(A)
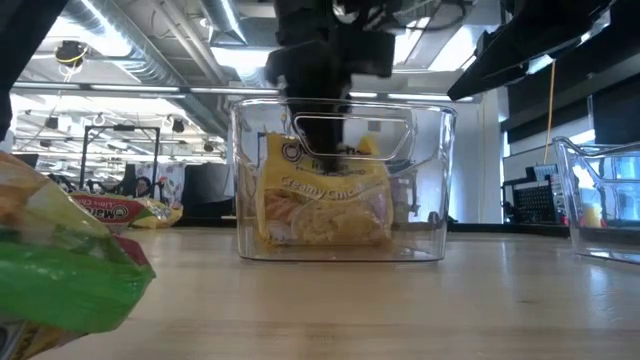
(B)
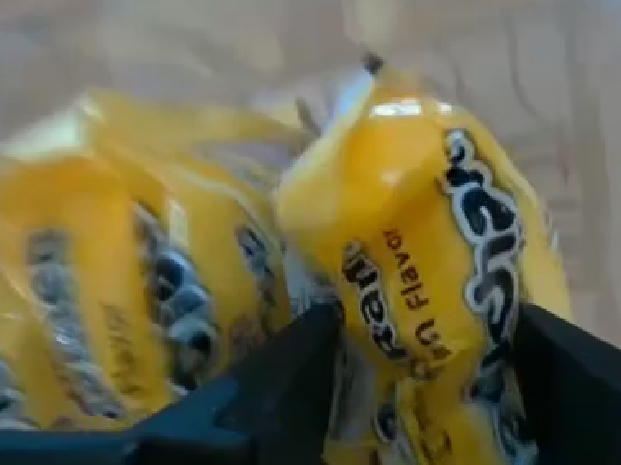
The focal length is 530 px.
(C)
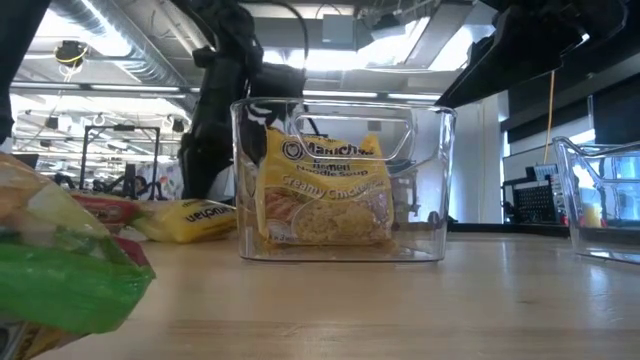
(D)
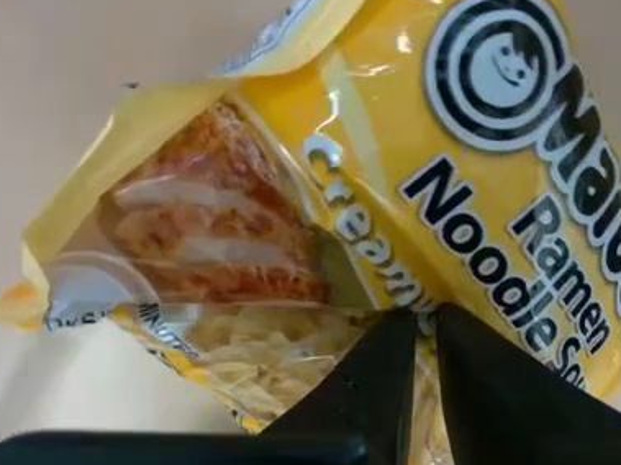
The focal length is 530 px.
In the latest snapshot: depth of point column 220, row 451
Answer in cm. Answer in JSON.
{"estimate_cm": 3.6}
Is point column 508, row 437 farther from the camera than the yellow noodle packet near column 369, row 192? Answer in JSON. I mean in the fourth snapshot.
{"estimate": false}
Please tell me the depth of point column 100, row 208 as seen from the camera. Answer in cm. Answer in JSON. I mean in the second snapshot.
{"estimate_cm": 10.6}
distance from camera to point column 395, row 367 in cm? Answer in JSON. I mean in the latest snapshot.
{"estimate_cm": 7.5}
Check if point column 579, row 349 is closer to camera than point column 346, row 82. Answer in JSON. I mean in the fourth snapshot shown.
{"estimate": false}
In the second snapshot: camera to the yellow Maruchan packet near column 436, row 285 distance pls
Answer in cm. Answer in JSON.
{"estimate_cm": 9.1}
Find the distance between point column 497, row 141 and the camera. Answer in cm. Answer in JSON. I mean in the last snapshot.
{"estimate_cm": 9.0}
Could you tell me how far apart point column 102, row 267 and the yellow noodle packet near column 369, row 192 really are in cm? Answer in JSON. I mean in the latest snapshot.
{"estimate_cm": 5.0}
